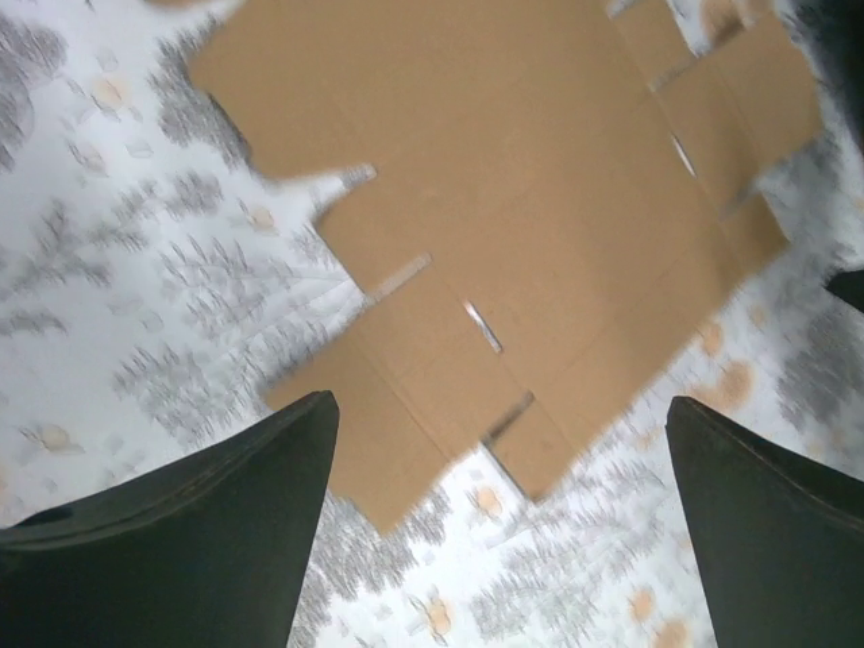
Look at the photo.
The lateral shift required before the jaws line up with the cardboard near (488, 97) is 0.01 metres left.
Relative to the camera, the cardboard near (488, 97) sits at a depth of 0.30 metres.
